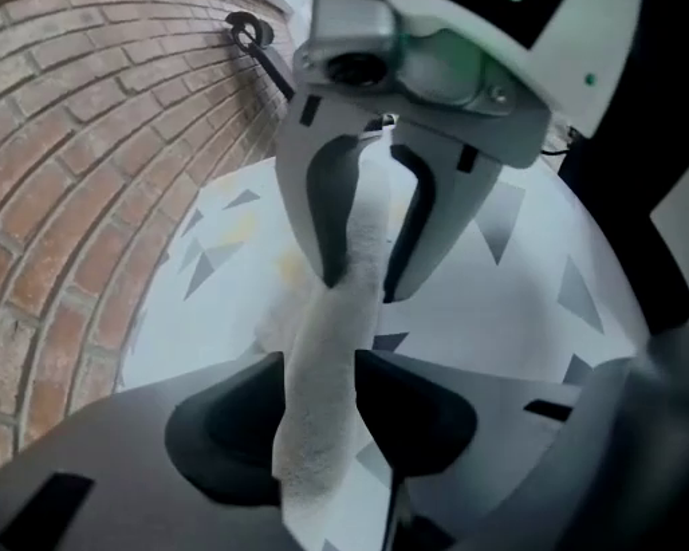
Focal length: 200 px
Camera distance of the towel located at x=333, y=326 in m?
0.120m.
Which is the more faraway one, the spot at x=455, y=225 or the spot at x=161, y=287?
The spot at x=161, y=287.
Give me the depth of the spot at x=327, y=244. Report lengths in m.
0.116m.
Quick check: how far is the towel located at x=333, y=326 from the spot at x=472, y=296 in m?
0.111m.
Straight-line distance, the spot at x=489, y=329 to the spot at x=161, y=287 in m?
0.388m.
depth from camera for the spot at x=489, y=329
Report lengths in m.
0.134m.
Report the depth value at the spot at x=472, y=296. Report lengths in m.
0.148m.
